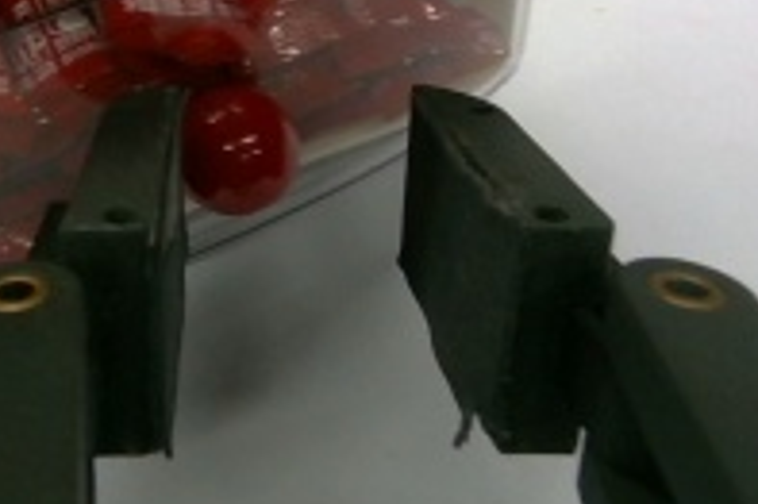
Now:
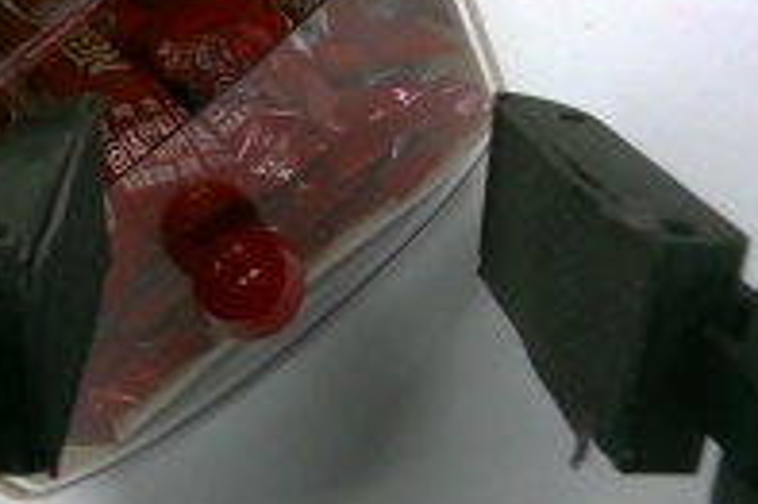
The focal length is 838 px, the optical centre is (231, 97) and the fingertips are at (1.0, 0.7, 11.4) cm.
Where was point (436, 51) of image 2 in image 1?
out of view
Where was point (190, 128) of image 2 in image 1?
out of view
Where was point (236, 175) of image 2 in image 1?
[244, 34]
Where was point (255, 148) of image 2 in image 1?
[266, 14]
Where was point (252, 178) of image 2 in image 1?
[258, 44]
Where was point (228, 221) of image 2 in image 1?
[226, 78]
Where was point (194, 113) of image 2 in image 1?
out of view
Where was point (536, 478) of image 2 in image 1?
[419, 443]
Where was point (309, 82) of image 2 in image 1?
out of view
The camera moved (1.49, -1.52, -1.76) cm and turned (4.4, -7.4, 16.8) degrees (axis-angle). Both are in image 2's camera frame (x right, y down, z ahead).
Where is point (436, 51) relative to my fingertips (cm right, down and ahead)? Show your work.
Match in image 1: out of view, so can't triangulate
Estimated depth ≈ 14.9 cm
Right of the camera = (x - centre x) * depth / focal length = (436 - 231) * 14.9 / 838 = 3.6 cm
Down from the camera = (y - centre y) * depth / focal length = (51 - 97) * 14.9 / 838 = -0.8 cm
From the fingertips = (right, down, depth) - fingertips = (3.6, -0.8, 14.9) - (1.0, 0.7, 11.4) = (2.6, -1.5, 3.5) cm
Would closing now pinch that exact spot? no
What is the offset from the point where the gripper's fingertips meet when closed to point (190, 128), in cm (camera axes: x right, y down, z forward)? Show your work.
Match in image 1: out of view, so can't triangulate
Estimated depth ≈ 13.4 cm
Right of the camera = (x - centre x) * depth / focal length = (190 - 231) * 13.4 / 838 = -0.7 cm
Down from the camera = (y - centre y) * depth / focal length = (128 - 97) * 13.4 / 838 = 0.5 cm
From the fingertips = (right, down, depth) - fingertips = (-0.7, 0.5, 13.4) - (1.0, 0.7, 11.4) = (-1.7, -0.2, 2.0) cm
Would closing now pinch that exact spot? no
